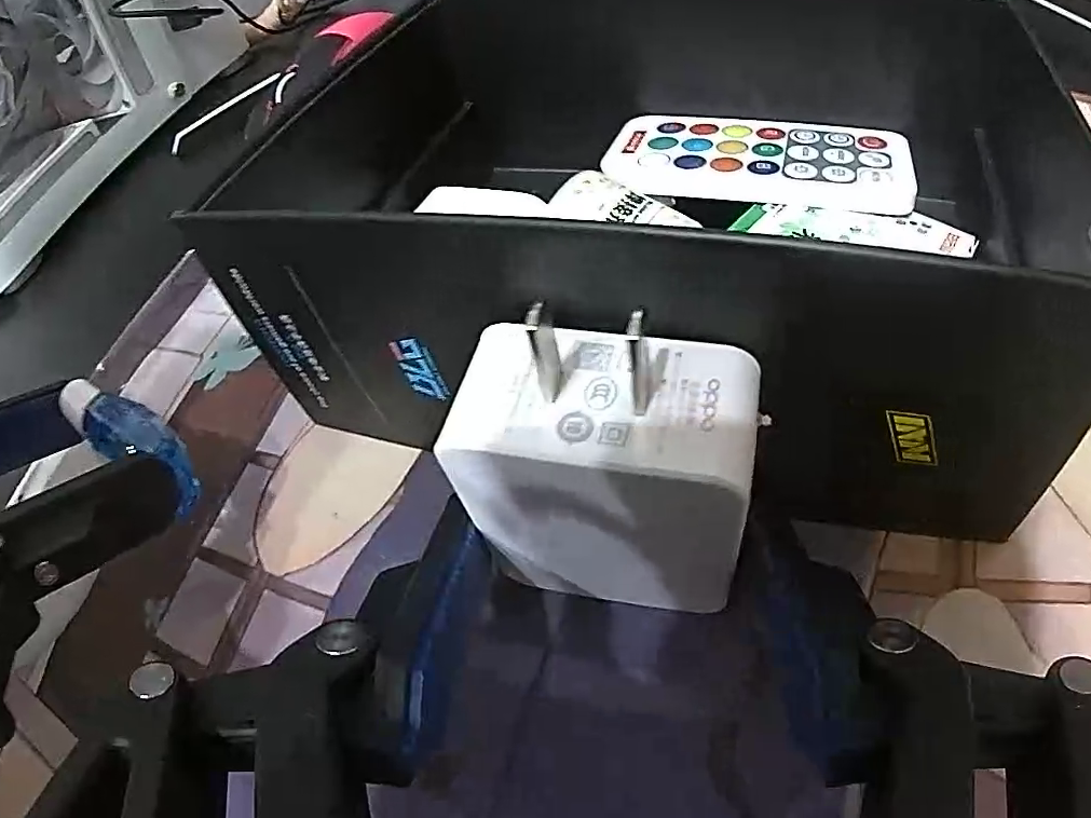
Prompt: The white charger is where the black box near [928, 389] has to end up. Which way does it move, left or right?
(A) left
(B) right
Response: (A)

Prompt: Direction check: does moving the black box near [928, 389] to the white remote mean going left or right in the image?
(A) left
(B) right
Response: (A)

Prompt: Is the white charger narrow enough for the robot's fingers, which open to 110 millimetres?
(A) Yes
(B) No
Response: (A)

